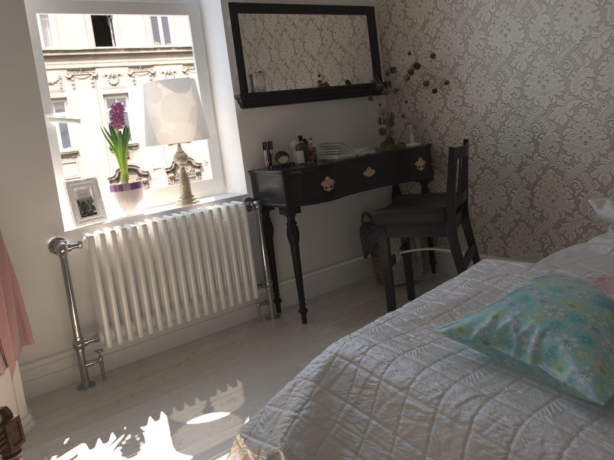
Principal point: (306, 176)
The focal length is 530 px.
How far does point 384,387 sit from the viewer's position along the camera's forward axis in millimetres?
1135

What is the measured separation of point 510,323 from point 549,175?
6.05 ft

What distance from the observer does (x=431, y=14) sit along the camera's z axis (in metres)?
3.11

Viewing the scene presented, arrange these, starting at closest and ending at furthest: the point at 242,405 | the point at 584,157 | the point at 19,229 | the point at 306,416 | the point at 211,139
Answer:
1. the point at 306,416
2. the point at 242,405
3. the point at 19,229
4. the point at 584,157
5. the point at 211,139

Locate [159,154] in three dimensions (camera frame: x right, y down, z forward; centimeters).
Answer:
(-81, -12, 291)

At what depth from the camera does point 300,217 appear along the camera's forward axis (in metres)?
3.14

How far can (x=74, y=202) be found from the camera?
8.06 feet

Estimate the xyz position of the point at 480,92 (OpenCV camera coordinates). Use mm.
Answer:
(958, -465, 2919)

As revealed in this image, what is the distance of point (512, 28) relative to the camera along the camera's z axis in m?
2.70

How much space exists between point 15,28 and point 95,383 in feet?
5.26

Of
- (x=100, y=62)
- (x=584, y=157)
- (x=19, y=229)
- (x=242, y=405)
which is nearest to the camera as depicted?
(x=242, y=405)

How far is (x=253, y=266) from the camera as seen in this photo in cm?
277

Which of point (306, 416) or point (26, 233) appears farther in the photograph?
point (26, 233)

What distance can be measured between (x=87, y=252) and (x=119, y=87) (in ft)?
2.96

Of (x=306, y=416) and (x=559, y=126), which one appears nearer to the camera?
(x=306, y=416)

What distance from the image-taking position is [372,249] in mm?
3150

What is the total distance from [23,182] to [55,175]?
30 centimetres

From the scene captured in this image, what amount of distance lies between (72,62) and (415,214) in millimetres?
1842

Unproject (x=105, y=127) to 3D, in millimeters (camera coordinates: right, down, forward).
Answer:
(-1045, -257, 2739)

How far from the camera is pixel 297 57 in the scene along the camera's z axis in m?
3.11

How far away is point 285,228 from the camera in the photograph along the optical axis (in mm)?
3079

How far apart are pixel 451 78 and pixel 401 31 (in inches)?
19.3

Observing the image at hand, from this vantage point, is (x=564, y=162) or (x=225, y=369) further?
(x=564, y=162)
